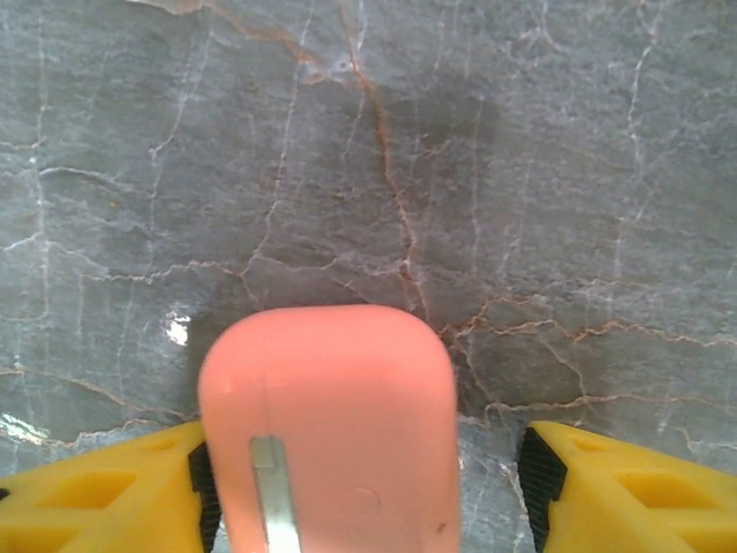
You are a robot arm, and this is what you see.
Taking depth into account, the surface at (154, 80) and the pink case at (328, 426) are 67 mm apart.
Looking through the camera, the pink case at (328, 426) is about 72 mm away.
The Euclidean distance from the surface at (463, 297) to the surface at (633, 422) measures 44 mm.
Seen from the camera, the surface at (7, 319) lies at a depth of 94 mm.
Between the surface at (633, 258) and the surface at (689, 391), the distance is 30 mm.
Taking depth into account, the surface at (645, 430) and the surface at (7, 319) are 134 mm apart.
